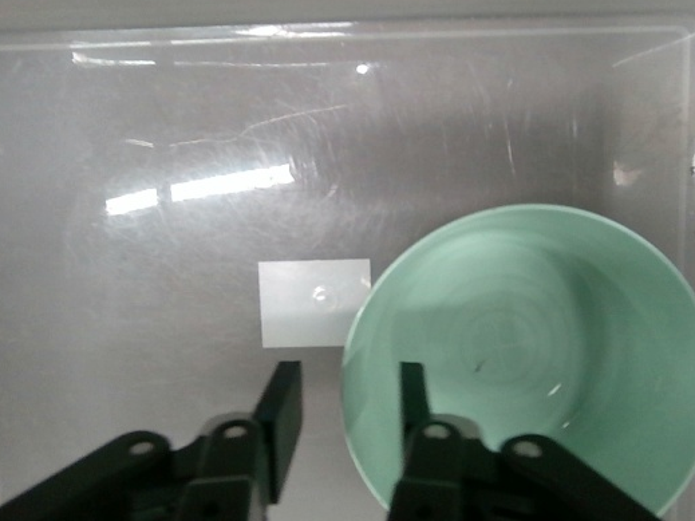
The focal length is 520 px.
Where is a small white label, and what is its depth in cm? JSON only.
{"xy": [312, 300], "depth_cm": 21.0}
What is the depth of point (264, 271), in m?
0.209
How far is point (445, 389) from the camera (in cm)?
21.2
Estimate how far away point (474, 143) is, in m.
0.203
